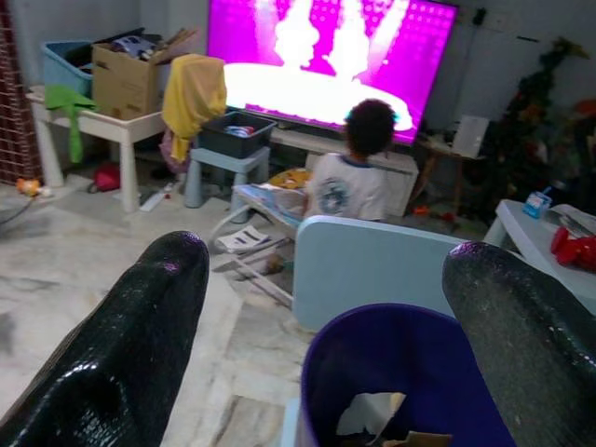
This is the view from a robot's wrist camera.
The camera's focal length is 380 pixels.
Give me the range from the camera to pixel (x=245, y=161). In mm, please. 1434
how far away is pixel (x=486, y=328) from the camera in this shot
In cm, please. 8.3
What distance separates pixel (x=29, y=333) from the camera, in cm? 93.3
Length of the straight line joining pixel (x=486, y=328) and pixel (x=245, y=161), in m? 1.399
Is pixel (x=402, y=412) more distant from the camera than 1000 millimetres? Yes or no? No
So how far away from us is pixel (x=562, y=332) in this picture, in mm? 62
